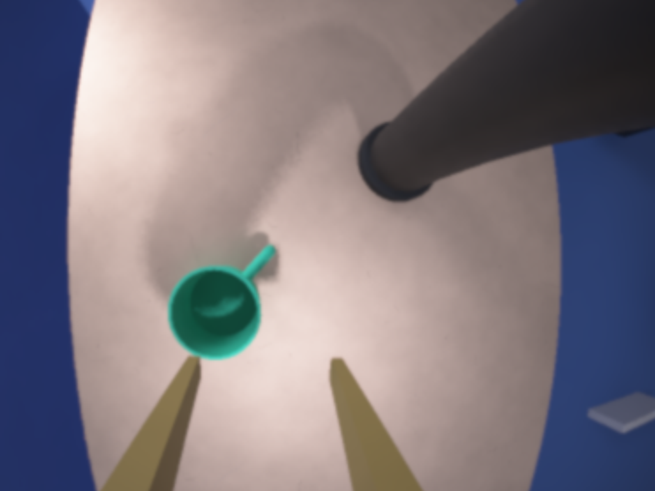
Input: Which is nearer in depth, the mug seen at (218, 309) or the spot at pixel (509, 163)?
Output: The mug seen at (218, 309)
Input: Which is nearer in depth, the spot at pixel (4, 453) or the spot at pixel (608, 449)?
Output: The spot at pixel (4, 453)
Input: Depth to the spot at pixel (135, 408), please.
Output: 0.348 m
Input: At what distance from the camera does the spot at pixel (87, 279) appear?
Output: 0.346 m
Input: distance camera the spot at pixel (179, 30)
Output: 0.379 m
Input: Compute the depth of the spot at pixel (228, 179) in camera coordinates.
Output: 0.382 m
